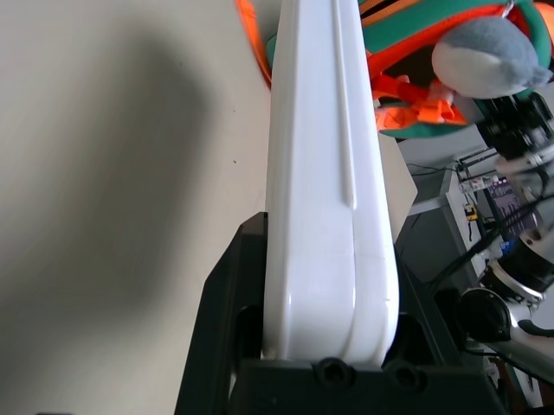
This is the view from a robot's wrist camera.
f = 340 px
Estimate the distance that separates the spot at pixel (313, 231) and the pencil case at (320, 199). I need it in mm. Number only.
9
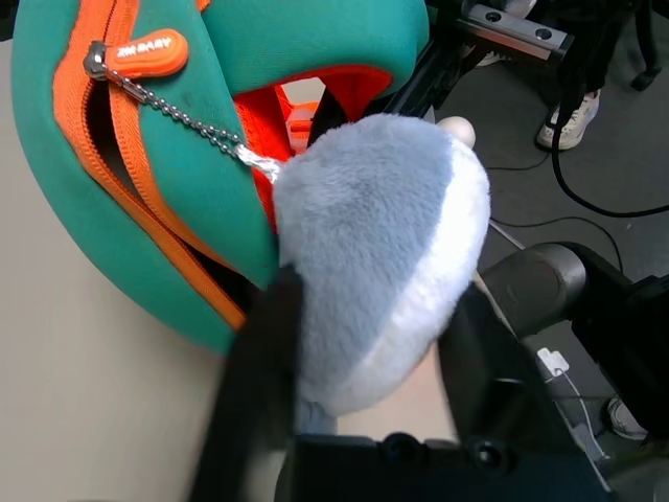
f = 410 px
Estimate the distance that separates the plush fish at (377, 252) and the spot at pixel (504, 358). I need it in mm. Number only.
35
